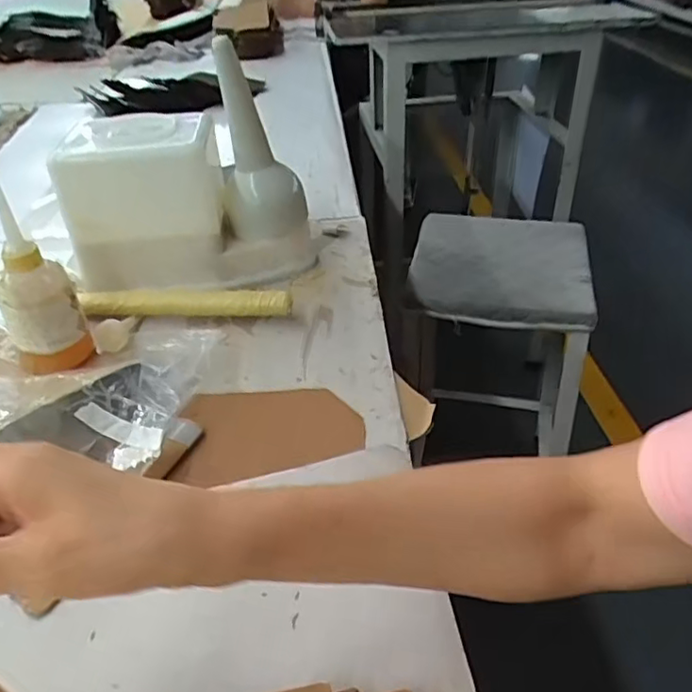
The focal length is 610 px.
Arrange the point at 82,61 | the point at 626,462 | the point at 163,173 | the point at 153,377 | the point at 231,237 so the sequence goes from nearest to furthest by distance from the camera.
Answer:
the point at 626,462 → the point at 153,377 → the point at 163,173 → the point at 231,237 → the point at 82,61

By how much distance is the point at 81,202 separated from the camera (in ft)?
2.003

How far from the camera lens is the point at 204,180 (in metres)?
0.631

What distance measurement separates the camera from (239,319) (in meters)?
0.614

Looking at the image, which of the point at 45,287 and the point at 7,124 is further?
the point at 7,124

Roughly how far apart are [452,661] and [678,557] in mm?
133

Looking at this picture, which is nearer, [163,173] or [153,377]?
[153,377]

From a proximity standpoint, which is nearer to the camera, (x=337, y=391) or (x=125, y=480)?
(x=125, y=480)

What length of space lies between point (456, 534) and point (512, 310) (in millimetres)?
728

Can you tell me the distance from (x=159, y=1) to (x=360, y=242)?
198.1cm

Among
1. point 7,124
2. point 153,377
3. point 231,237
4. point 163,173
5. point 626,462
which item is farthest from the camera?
point 7,124

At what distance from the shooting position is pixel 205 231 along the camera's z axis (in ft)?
2.107

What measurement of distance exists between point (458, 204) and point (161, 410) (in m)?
1.802

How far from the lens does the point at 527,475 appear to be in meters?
0.332

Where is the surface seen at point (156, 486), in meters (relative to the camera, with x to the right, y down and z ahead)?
(-0.078, 0.058, 0.251)

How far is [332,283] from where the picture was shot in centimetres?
66.4

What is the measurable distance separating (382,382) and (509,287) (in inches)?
20.74

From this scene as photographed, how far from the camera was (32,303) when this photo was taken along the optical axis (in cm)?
52.3

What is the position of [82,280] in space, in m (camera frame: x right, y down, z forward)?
(-0.288, -0.072, 0.666)

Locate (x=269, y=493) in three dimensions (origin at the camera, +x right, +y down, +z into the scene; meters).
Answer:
(-0.034, 0.066, 0.273)

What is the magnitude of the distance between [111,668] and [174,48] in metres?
1.894

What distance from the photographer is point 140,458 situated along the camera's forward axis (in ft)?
1.452

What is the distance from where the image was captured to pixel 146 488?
24.9 cm
